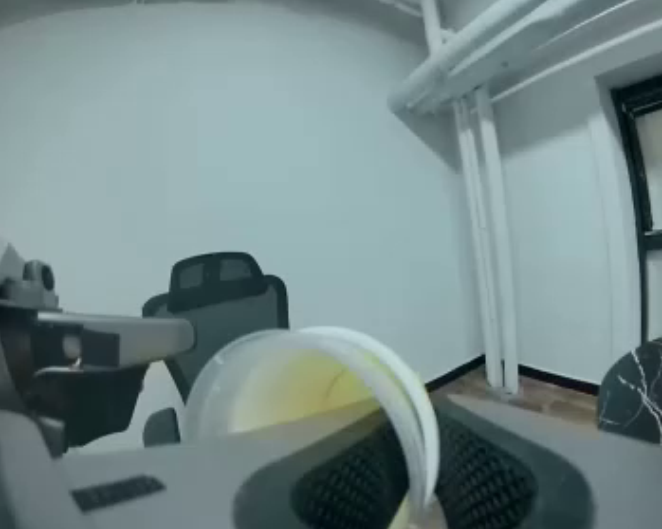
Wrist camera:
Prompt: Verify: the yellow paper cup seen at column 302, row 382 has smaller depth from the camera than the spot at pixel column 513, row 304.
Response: Yes.

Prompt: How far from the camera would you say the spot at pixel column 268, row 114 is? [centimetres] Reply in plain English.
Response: From where the picture was taken, the spot at pixel column 268, row 114 is about 154.6 cm away.

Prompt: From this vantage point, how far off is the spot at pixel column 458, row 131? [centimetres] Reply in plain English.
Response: The spot at pixel column 458, row 131 lies at roughly 161.9 cm from the camera.

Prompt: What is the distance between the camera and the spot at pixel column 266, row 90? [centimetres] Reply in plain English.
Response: The spot at pixel column 266, row 90 lies at roughly 154.0 cm from the camera.

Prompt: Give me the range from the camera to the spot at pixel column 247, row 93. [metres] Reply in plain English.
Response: The spot at pixel column 247, row 93 appears at a camera distance of 1.508 m.

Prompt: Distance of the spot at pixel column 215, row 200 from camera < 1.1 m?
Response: No.

